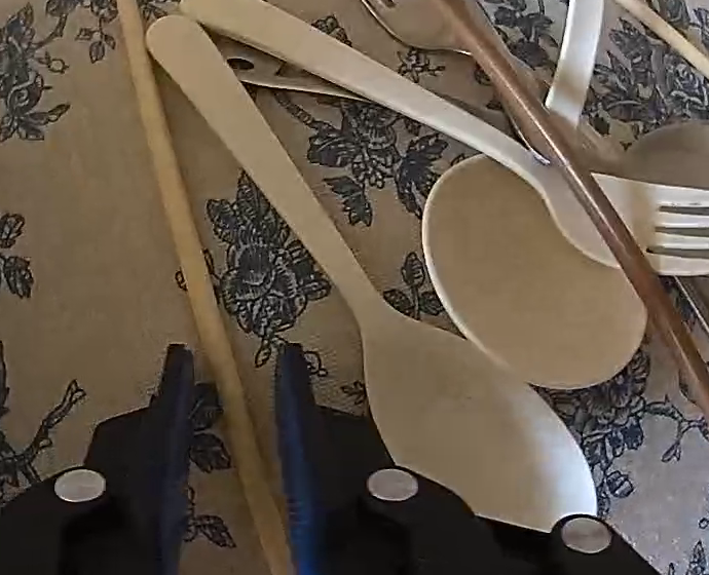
point 598,278 z-depth (millimeters) = 129
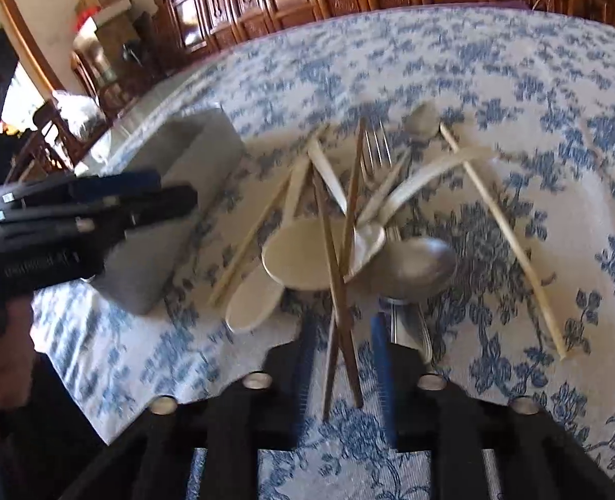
point 486,277 z-depth (millimeters) = 143
